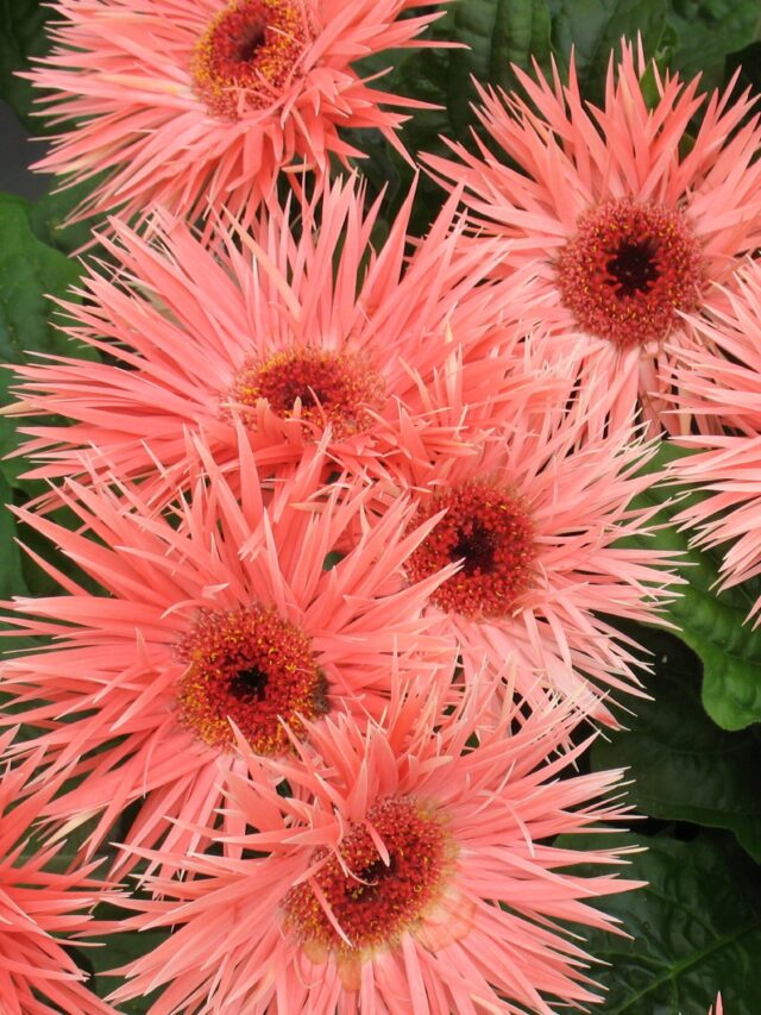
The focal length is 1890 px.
### Say the depth of the flower disc florets near <372, 881>.
(A) 0.31 meters (B) 0.16 meters
A

### So how much further back is the point at <35, 317> than the point at <457, 352>, then?
(A) 0.19 meters (B) 0.07 meters (C) 0.12 meters (D) 0.04 meters
B

### What is the distance between the camera and the gerbera daisy bloom near <283, 348>?
(A) 0.35 meters (B) 0.21 meters
A

### At what distance from the camera does the point at <643, 233> appear?
(A) 0.37 meters (B) 0.77 meters
A

